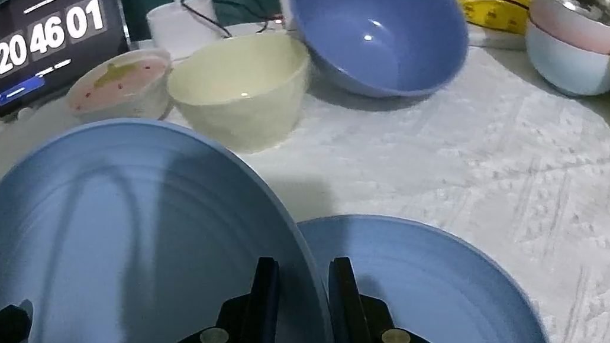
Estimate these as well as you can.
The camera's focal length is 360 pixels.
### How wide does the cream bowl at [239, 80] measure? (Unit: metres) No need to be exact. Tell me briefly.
roughly 0.10 m

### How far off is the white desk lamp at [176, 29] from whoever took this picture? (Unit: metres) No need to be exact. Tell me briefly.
Around 0.43 m.

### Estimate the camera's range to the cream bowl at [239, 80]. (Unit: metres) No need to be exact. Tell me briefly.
Roughly 0.34 m.

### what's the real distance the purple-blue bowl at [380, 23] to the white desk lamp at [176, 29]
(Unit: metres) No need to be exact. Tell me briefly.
Somewhere around 0.26 m.

